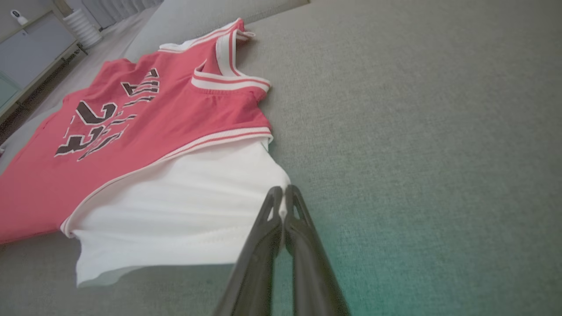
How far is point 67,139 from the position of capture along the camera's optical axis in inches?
10.42

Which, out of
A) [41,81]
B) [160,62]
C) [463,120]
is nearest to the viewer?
[463,120]

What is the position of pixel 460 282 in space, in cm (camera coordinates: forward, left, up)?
(11.0, -9.4, -5.6)

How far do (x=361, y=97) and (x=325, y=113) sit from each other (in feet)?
0.107

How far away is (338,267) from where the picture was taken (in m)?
0.127

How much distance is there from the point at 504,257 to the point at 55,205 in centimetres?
34.5

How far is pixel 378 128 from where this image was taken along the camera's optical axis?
16.2cm

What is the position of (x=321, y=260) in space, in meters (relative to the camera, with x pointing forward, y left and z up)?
(0.067, -0.012, -0.026)

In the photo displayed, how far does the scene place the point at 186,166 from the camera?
168 millimetres

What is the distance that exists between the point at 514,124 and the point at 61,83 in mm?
3149

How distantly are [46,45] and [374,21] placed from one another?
10.493 ft

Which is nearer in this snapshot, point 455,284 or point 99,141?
point 455,284

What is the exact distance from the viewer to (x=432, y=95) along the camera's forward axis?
16.4cm

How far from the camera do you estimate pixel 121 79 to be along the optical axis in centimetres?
30.3

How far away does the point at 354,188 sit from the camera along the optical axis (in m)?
0.145

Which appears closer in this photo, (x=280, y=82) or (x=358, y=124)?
(x=358, y=124)

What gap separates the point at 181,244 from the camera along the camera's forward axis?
0.145 m

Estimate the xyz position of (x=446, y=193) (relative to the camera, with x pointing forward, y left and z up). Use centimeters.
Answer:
(12.9, -10.0, -1.1)

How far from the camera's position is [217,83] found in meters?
0.216

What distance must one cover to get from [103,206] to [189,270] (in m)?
0.086

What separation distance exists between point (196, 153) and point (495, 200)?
20.2 cm

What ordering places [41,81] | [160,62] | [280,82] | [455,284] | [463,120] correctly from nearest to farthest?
[455,284]
[463,120]
[280,82]
[160,62]
[41,81]
